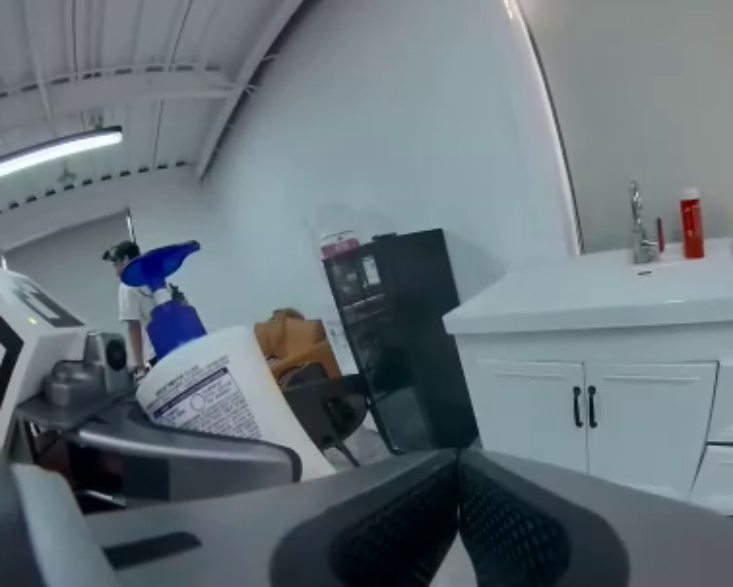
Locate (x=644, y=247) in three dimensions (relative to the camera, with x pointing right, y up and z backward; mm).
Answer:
(811, 151, -609)

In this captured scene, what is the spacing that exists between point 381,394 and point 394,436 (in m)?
0.27

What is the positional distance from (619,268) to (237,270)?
12.087 feet

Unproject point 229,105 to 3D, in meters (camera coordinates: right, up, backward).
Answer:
(-1.303, 1.619, -2.428)

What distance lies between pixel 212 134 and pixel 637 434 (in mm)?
3795

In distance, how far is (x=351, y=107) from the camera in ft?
4.85

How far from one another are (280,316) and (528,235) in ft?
7.40

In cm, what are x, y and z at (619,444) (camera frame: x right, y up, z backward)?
(57.9, -38.1, -47.9)

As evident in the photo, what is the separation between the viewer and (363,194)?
1.58 meters

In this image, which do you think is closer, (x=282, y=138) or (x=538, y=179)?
(x=538, y=179)

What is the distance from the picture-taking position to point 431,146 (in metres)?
1.18

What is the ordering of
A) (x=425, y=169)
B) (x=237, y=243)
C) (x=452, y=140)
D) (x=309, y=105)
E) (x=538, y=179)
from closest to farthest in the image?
(x=538, y=179), (x=452, y=140), (x=425, y=169), (x=309, y=105), (x=237, y=243)

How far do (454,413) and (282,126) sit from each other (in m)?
2.17

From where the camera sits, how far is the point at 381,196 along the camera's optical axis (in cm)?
148.5

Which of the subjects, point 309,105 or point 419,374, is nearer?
point 419,374

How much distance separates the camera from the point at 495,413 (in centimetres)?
74.1

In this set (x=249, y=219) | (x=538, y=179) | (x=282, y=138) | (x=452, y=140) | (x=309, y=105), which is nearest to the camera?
(x=538, y=179)

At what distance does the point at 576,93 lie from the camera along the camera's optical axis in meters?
0.77

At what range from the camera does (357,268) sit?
1.15m

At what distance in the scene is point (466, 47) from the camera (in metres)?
0.92

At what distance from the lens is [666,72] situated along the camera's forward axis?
0.50 metres

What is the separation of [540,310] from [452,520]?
579mm

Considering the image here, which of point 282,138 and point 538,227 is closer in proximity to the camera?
point 538,227
